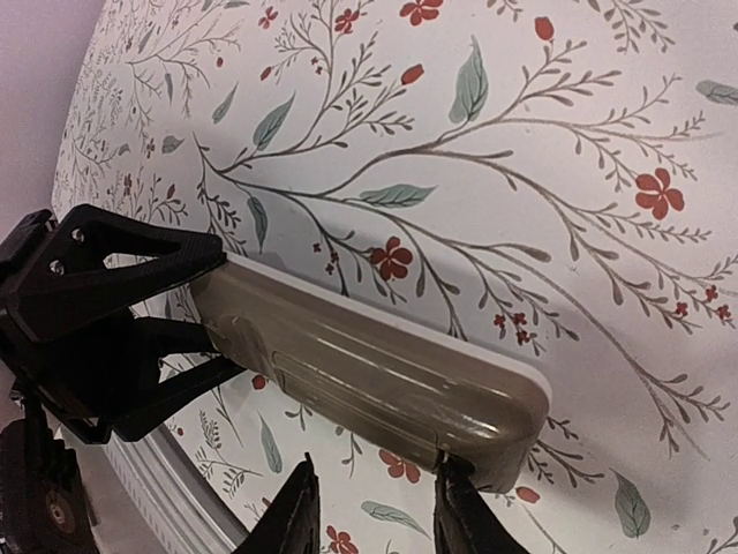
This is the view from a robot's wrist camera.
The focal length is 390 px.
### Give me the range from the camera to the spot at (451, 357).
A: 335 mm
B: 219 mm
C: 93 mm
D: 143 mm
C

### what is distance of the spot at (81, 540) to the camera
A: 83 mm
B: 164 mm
A

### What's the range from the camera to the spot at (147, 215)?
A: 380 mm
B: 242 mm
B

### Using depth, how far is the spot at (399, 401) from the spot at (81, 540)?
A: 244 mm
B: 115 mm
B

